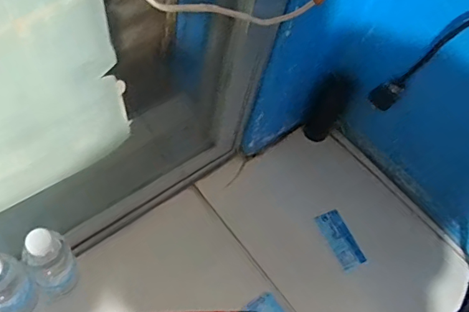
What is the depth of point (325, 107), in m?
0.858
